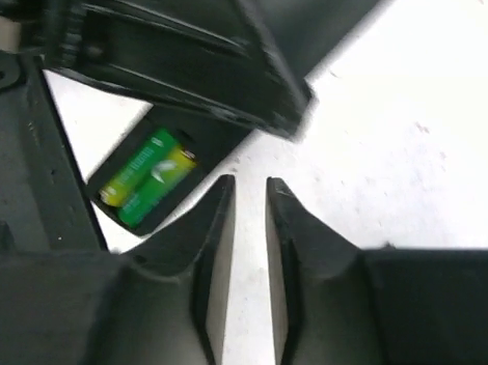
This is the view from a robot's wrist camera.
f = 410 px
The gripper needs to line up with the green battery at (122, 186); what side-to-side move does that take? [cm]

5.2 left

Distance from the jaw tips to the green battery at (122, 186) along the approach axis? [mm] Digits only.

9

